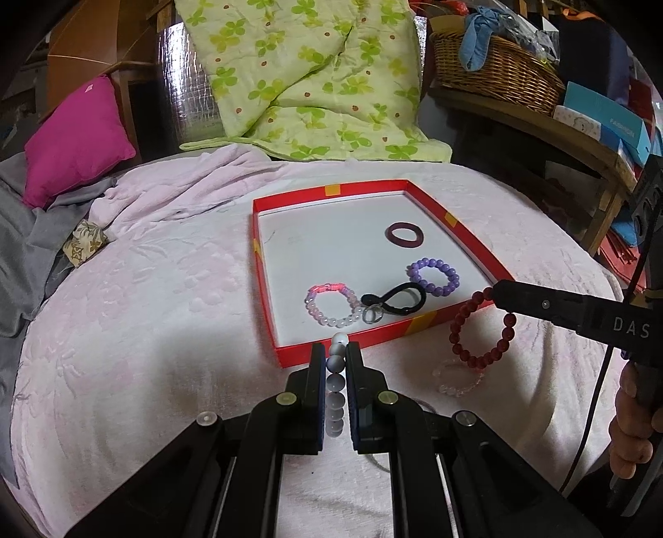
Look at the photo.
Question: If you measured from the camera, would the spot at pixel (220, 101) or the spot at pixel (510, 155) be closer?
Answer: the spot at pixel (220, 101)

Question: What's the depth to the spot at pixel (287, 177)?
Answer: roughly 522 mm

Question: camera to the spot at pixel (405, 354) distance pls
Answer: roughly 209 mm

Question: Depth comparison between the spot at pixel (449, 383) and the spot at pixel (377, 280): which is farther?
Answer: the spot at pixel (377, 280)

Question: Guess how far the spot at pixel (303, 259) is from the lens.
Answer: roughly 295 mm

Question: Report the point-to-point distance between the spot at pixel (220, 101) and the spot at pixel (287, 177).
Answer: roughly 470 mm

